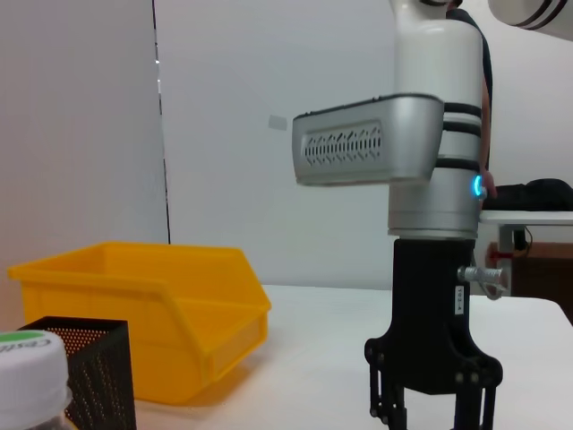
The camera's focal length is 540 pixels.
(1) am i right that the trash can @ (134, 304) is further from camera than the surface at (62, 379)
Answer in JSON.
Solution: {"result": true}
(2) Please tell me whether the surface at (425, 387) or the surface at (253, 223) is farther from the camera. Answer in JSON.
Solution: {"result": "surface at (253, 223)"}
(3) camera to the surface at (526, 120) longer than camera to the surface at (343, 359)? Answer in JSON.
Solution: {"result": true}
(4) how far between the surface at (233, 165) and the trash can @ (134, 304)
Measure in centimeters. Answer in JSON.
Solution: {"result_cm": 44.6}
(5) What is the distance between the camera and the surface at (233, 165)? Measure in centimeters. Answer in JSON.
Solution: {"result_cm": 89.2}
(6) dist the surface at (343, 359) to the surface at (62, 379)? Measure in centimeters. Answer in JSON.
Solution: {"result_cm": 46.0}
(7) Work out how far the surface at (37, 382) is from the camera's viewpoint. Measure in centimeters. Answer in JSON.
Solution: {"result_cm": 15.2}
